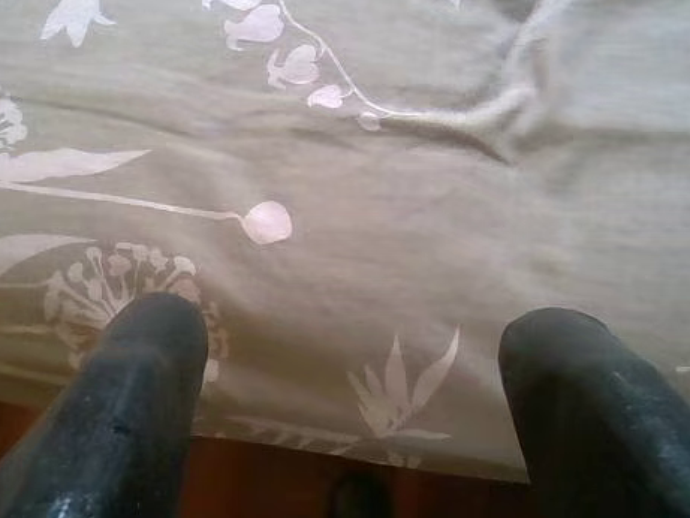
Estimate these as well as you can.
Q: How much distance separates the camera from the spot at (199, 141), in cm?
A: 26.6 cm
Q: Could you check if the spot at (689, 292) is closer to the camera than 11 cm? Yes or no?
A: no
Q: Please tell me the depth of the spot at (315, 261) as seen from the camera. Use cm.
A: 25.6 cm
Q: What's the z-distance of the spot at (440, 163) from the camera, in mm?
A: 264 mm
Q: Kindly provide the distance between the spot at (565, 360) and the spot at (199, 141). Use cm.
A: 21.6 cm
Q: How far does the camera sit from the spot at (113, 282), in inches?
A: 10.2 in
